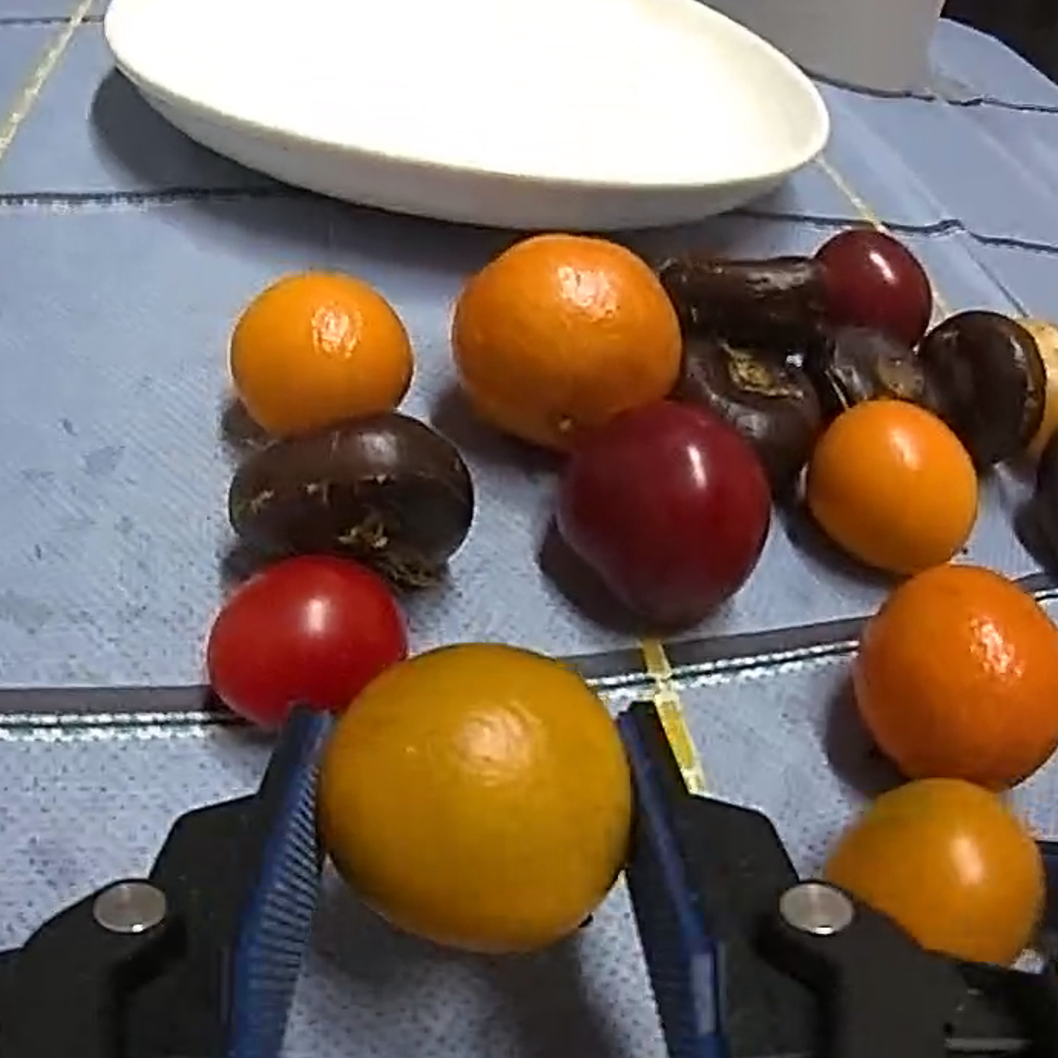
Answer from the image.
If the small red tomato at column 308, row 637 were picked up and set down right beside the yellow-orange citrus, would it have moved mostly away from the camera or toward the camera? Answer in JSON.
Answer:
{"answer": "toward the camera"}
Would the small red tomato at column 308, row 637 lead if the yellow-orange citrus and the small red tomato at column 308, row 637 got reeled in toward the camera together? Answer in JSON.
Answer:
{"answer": "no"}
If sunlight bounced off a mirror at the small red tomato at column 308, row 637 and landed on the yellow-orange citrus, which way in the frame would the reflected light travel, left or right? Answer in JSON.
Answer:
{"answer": "right"}
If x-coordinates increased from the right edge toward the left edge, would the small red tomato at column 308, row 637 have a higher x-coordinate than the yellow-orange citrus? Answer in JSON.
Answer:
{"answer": "yes"}
